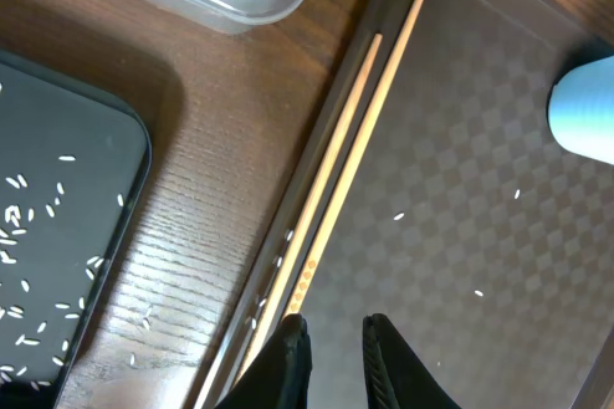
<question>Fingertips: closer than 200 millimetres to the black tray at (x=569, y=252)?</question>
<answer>nope</answer>
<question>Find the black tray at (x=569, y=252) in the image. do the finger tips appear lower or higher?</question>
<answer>lower</answer>
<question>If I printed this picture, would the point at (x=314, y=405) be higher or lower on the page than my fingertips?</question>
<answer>lower</answer>
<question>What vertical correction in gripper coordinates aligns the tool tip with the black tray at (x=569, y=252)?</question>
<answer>down 97 millimetres</answer>
